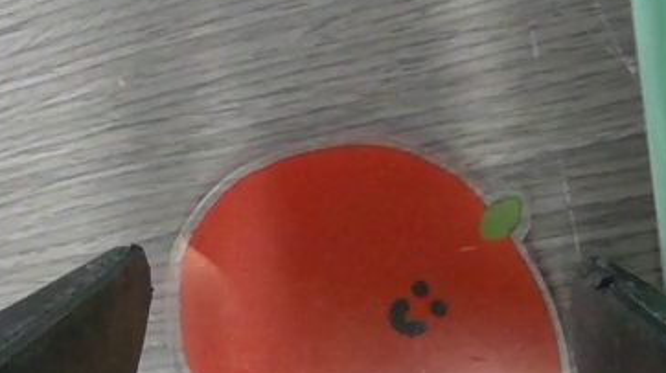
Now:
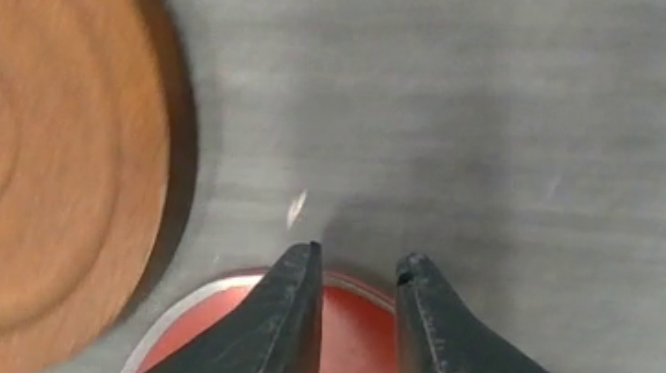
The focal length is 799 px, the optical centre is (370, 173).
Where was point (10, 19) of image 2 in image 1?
out of view
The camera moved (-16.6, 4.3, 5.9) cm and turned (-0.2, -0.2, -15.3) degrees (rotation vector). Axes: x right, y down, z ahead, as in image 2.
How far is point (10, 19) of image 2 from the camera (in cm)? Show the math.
In image 1: out of view, so can't triangulate
Depth ≈ 15.2 cm
